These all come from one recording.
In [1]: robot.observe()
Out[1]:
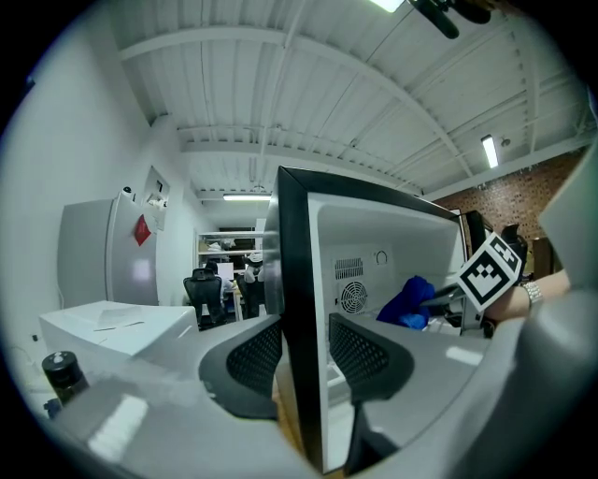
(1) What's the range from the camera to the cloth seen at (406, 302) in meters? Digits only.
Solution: 0.22
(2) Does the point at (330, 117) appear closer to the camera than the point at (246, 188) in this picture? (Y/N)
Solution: Y
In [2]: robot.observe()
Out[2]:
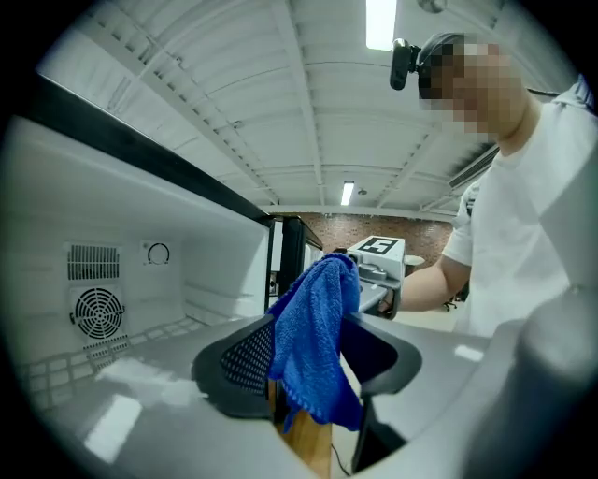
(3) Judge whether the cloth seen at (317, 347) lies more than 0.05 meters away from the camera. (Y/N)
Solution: Y
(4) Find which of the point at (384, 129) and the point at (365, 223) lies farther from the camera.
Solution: point at (365, 223)
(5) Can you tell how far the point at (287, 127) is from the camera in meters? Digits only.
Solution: 1.68
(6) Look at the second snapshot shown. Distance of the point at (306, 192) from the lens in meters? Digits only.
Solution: 3.74
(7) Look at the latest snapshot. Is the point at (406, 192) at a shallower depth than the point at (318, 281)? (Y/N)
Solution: N
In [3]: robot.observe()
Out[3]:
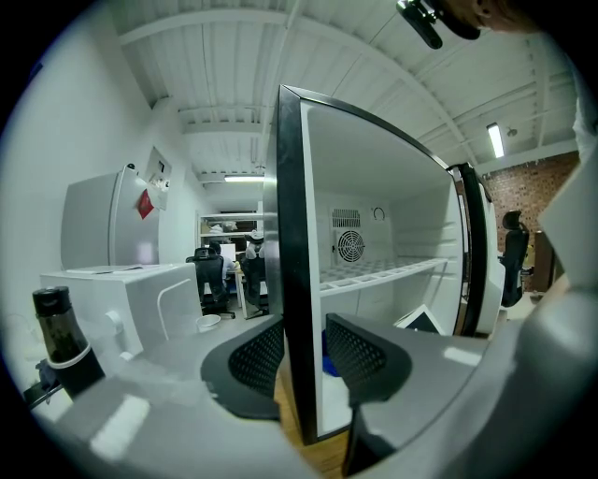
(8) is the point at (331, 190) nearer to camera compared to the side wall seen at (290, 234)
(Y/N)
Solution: N
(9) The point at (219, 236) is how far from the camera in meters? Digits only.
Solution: 2.95
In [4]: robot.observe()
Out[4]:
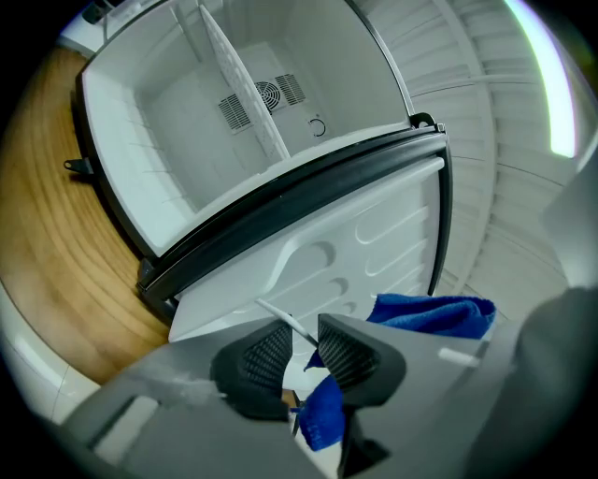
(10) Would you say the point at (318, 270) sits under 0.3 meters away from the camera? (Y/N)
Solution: Y
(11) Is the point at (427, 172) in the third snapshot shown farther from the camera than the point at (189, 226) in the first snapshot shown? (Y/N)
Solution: N
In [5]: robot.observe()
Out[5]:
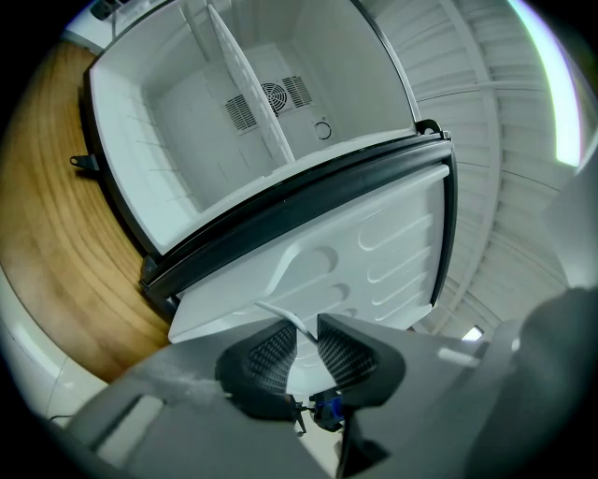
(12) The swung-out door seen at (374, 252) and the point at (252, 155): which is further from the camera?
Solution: point at (252, 155)
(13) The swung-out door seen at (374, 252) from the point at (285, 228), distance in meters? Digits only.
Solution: 0.12
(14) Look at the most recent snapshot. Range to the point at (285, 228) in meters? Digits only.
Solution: 0.12
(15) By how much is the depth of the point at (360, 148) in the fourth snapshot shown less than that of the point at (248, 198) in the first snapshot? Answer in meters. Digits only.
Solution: 2.60
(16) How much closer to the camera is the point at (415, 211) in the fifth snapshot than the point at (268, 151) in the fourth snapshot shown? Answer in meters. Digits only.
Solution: 0.14
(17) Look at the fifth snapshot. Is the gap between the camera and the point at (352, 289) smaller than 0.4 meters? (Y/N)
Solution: Y
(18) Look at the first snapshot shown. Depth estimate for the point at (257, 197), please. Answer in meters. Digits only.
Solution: 2.73
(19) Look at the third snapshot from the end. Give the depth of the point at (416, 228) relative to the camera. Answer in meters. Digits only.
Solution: 0.33
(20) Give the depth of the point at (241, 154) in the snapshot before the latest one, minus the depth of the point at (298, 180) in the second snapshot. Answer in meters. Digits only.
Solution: -2.84
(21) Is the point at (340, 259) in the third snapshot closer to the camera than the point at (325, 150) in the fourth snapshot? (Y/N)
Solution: N
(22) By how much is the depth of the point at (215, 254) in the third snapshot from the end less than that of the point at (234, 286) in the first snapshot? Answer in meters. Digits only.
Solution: 0.58
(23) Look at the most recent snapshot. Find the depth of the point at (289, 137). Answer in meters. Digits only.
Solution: 0.29
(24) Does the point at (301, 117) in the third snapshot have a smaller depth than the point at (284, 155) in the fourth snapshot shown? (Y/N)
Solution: Y
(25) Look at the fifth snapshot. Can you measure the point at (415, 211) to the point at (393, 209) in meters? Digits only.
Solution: 0.04
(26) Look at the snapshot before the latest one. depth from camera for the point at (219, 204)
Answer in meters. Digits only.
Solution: 0.14
